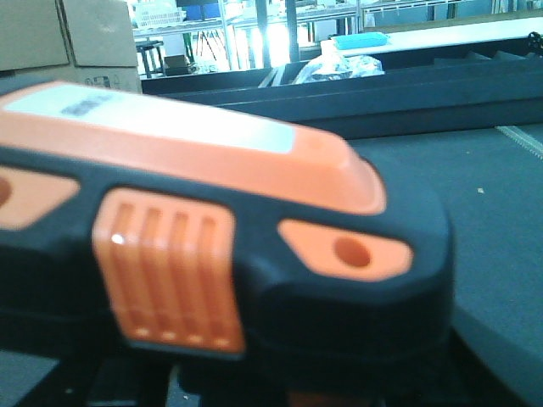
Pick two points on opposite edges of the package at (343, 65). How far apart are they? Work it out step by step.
Real size ≈ 26.6 cm
Endpoints: (302, 70), (379, 61)
Size in the image = √((379 − 302)² + (70 − 61)²) = 78 px
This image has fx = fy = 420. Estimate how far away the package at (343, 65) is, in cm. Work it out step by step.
Distance = focal length × real size ÷ size in the image = 420 × 26.6 ÷ 78 = 143.2 cm
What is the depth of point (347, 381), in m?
0.07
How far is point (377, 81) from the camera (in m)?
0.91
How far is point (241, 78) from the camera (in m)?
1.66
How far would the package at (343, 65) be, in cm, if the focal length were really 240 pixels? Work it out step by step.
Distance = focal length × real size ÷ size in the image = 240 × 26.6 ÷ 78 = 81.8 cm
